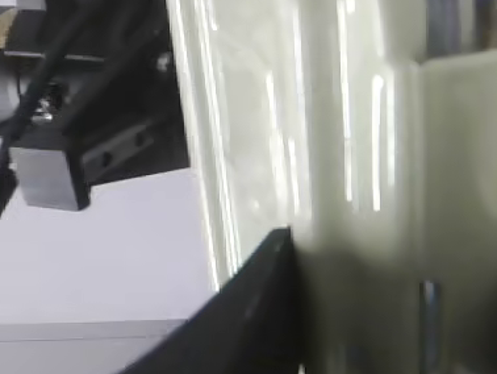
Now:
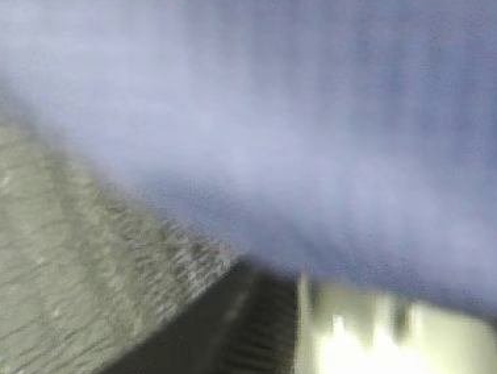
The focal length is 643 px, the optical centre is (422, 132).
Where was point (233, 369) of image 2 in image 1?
on the gripper
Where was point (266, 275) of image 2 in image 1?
on the gripper
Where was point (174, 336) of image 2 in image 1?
on the gripper
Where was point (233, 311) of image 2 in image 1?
on the gripper
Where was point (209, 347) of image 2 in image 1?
on the gripper
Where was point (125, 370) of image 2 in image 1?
on the gripper
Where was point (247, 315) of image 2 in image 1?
on the gripper
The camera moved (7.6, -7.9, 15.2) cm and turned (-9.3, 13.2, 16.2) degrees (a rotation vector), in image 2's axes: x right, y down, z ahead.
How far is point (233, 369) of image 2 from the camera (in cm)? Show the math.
In image 1: it moves with the camera, so can't triangulate
Estimated depth ~ 7.5 cm
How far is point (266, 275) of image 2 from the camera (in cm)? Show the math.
In image 1: it moves with the camera, so can't triangulate
Estimated depth ~ 9.6 cm
